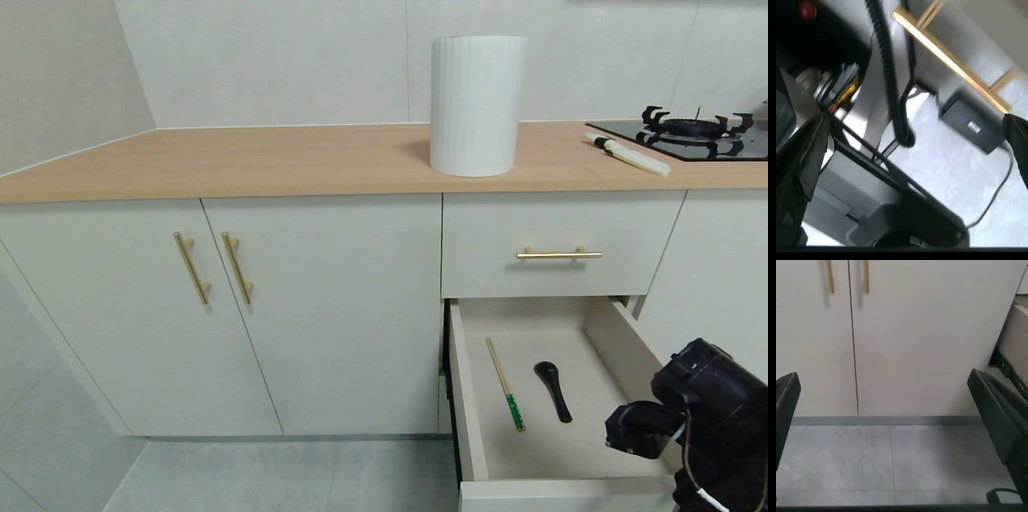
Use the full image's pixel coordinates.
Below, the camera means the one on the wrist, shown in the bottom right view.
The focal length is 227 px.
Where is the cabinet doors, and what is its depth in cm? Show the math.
Pixel: (925, 330)
Endpoints: (853, 337), (996, 337)
Size in the image = 996 - 853 = 143 px
Actual size ≈ 40.9 cm
Depth = focal length × actual size / size in the image = 227 × 40.9 / 143 = 64.9 cm
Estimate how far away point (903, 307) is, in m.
0.584
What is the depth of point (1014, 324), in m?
0.604
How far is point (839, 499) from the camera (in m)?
0.749
